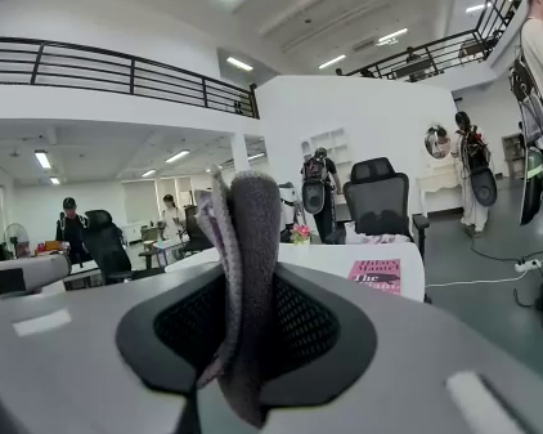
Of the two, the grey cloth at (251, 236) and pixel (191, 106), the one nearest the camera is the grey cloth at (251, 236).
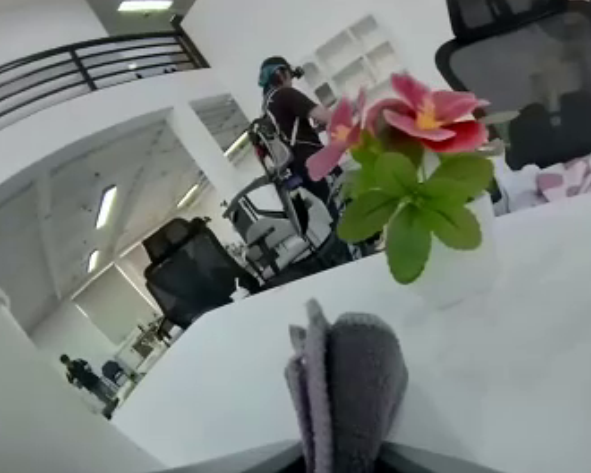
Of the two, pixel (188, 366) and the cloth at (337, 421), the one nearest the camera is the cloth at (337, 421).
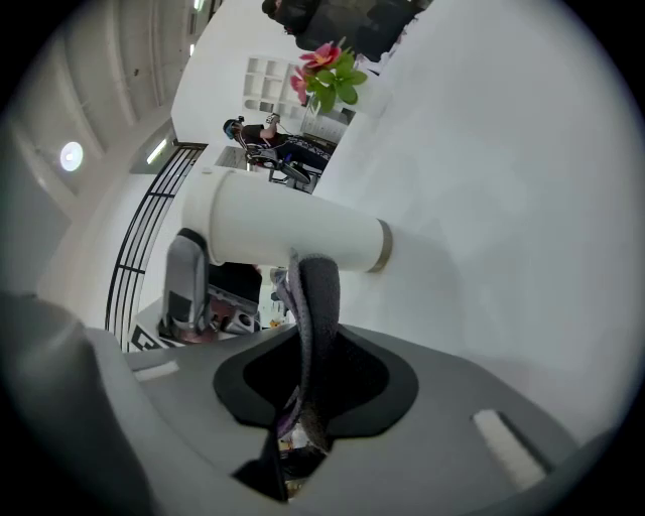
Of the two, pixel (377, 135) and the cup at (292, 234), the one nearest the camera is the cup at (292, 234).
